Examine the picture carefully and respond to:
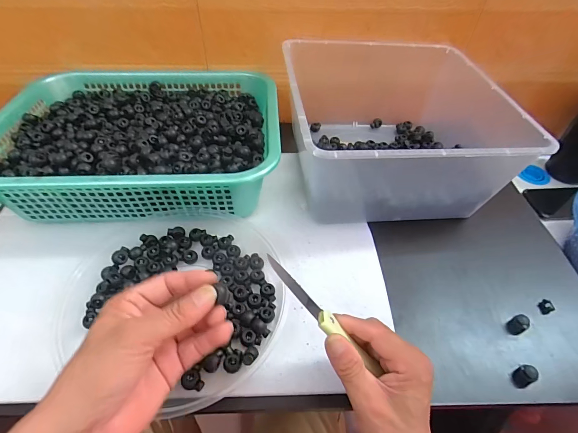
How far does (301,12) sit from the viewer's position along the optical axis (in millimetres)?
523

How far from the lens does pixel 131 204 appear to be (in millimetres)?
414

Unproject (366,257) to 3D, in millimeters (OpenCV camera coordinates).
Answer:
(98, 52, 419)

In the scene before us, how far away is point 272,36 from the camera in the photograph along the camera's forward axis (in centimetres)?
54.0

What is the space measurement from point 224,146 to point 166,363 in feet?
0.949

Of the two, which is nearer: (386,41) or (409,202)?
(409,202)

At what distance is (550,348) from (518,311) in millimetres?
46

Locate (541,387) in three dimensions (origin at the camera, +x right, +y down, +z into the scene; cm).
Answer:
(25.8, 17.5, 33.6)

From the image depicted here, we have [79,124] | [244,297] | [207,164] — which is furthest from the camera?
[79,124]

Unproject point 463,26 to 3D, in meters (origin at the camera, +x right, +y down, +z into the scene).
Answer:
(0.280, -0.307, 0.529)

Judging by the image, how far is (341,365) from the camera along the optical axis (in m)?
0.267

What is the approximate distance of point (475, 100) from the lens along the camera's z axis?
495 mm

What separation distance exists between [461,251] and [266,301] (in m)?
0.276

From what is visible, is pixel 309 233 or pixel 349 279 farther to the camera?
pixel 309 233

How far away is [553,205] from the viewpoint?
65.7 cm

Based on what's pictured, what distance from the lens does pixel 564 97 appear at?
2.122 feet

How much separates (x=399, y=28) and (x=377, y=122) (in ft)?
0.506

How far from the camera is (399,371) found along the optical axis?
264 millimetres

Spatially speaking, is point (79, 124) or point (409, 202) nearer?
point (409, 202)

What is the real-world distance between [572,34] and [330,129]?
454 mm

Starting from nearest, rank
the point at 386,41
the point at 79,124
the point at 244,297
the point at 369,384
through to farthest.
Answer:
1. the point at 369,384
2. the point at 244,297
3. the point at 79,124
4. the point at 386,41

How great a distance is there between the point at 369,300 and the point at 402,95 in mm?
406

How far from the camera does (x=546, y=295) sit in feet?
1.303
